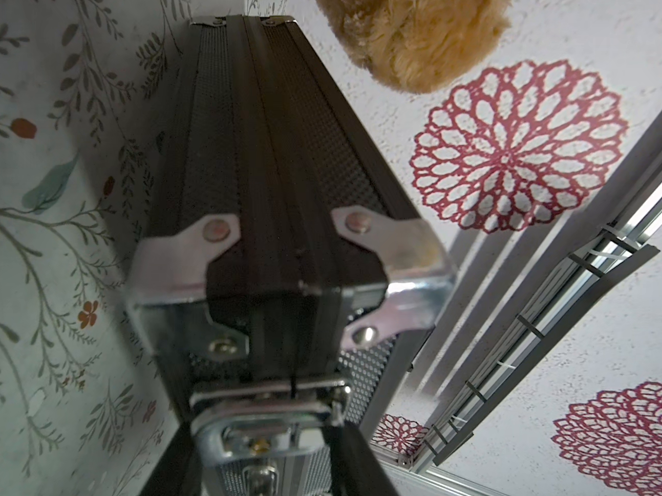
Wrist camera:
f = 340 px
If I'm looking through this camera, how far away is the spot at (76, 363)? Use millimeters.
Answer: ~151mm.
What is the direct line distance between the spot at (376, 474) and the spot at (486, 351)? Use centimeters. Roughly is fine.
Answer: ~64cm.
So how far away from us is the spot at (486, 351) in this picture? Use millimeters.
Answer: ~646mm.
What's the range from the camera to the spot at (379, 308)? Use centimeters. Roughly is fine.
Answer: ~7cm.
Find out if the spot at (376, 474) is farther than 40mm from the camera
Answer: Yep.
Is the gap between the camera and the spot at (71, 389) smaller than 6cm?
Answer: Nope.
